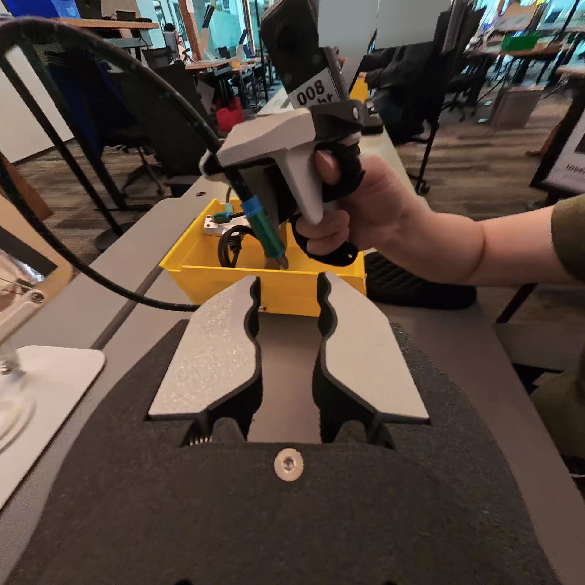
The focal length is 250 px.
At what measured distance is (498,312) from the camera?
1227 millimetres

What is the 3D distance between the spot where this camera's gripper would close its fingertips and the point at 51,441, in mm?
366

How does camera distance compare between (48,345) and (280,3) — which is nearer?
(280,3)

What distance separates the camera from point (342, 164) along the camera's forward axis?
0.471 feet

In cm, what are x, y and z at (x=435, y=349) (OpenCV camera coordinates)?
(19.8, 7.9, 34.1)

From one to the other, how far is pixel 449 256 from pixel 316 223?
25.8 cm

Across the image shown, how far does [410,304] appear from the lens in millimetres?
394

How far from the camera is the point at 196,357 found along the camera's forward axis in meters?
0.08

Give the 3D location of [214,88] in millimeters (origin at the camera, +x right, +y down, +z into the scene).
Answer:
(-1417, -3719, 4469)

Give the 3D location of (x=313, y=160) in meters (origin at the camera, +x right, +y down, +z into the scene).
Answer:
(0.013, -0.078, 0.146)

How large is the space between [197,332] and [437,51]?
205.6 centimetres

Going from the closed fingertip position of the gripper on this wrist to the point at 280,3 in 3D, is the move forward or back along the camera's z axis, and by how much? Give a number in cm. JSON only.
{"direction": "forward", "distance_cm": 2.5}

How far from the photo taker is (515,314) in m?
1.24

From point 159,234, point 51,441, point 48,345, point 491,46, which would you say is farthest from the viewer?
point 491,46

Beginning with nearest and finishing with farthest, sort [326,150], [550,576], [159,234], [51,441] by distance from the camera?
[550,576] < [326,150] < [51,441] < [159,234]

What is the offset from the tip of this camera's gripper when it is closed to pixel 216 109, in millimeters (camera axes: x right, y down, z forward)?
(-1424, -3422, 4458)

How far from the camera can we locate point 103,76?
2247mm

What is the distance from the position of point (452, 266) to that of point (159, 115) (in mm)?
1417

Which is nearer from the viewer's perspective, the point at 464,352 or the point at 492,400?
the point at 492,400

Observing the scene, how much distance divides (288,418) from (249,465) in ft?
0.87

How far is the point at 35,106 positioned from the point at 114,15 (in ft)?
4.32

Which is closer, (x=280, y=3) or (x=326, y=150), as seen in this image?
(x=326, y=150)

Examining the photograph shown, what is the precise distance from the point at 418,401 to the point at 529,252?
370mm

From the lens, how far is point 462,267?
1.114 ft

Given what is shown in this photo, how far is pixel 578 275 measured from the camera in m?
0.29

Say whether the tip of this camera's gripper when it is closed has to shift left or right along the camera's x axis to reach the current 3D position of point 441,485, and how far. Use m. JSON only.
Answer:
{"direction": "right", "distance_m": 0.030}

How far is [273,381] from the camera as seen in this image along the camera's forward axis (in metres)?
0.32
